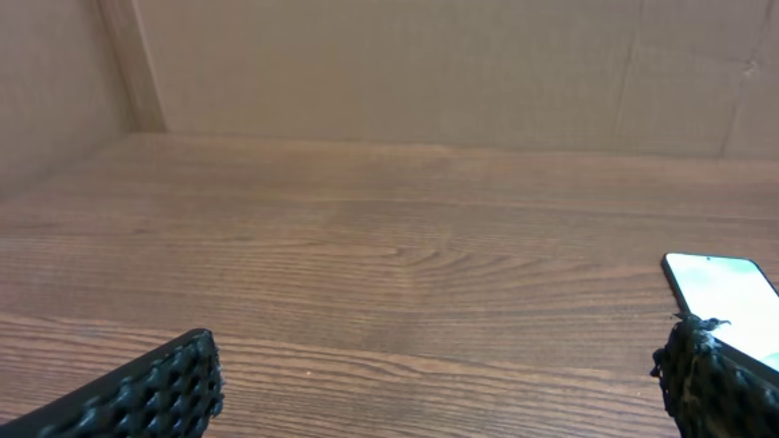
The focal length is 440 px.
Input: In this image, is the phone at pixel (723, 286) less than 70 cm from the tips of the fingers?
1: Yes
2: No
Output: 1: Yes
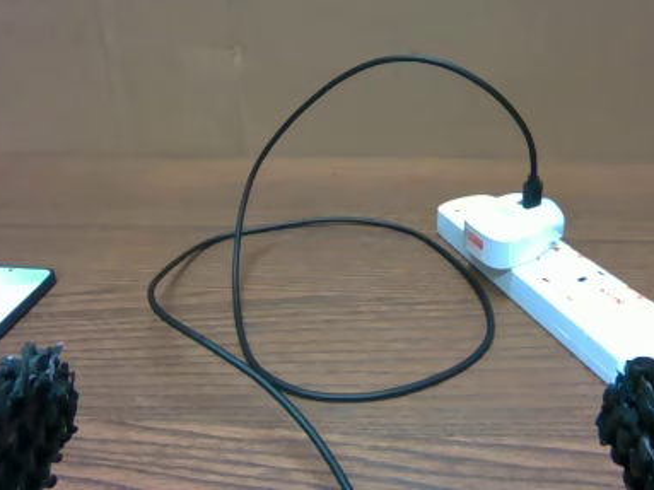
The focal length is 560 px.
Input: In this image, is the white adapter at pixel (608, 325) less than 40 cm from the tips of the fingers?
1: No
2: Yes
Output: 2: Yes
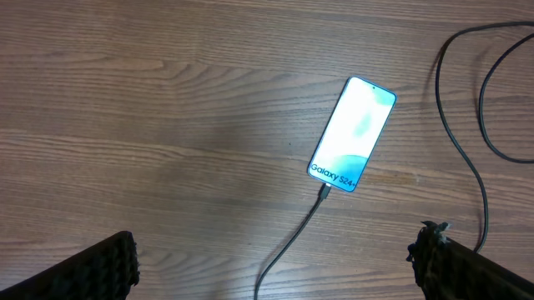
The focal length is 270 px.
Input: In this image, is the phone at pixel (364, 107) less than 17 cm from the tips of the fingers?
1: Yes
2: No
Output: 2: No
